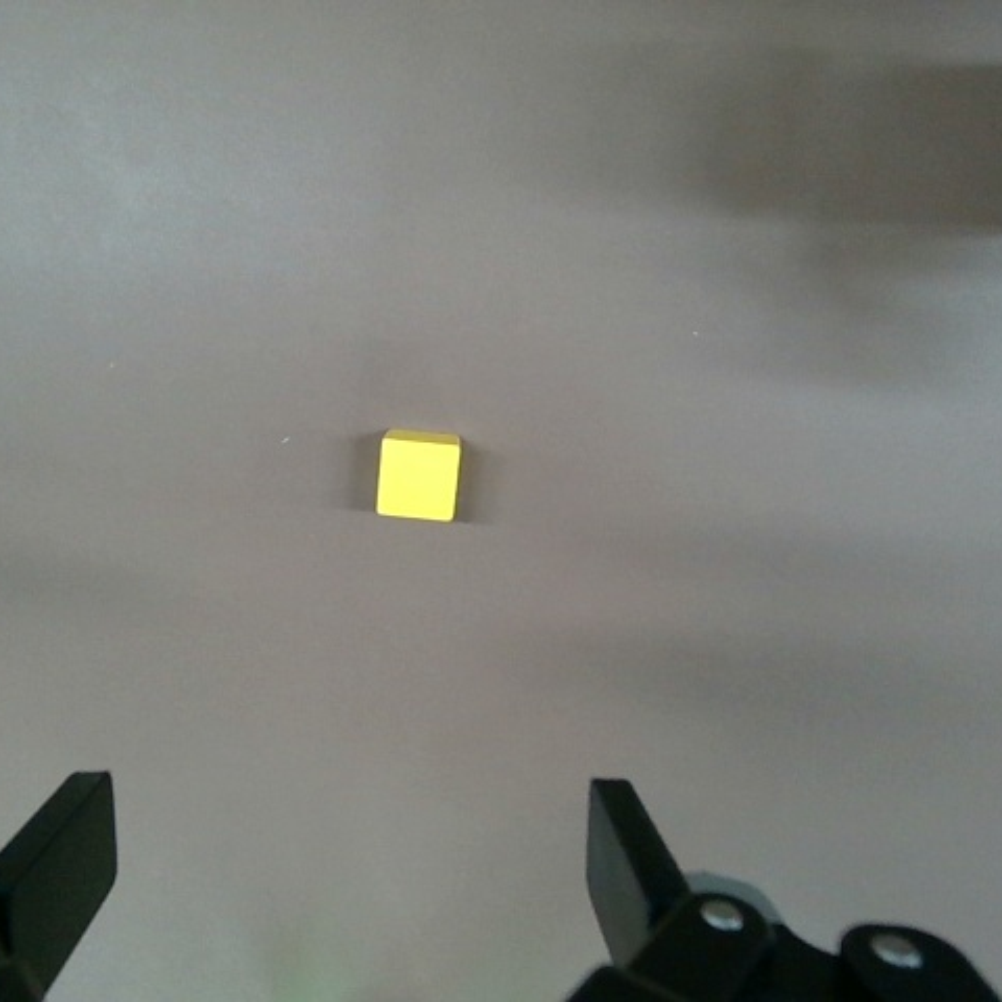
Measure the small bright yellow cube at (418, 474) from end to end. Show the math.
Physical size ≈ 5.5 cm
Opposite edges: (415, 518), (422, 433)
Size in pixels = √((422 − 415)² + (518 − 433)²) = 85 px
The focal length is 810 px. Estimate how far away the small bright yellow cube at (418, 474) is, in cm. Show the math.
Distance = focal length × physical size ÷ size in pixels = 810 × 5.5 ÷ 85 = 52.4 cm
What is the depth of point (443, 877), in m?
0.633
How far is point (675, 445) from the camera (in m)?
0.545
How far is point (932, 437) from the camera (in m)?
0.534
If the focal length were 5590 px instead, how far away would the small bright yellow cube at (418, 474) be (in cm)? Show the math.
Distance = focal length × physical size ÷ size in pixels = 5590 × 5.5 ÷ 85 = 361.7 cm
